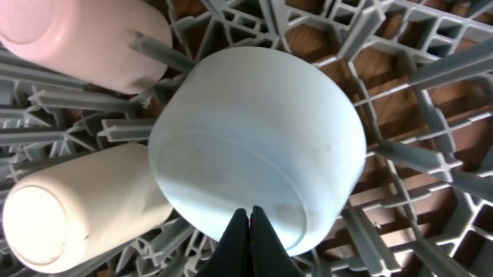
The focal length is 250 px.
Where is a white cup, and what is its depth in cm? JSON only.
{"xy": [257, 143], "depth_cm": 10.1}
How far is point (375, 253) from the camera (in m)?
0.121
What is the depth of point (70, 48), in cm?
13.4
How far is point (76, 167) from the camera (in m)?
0.150
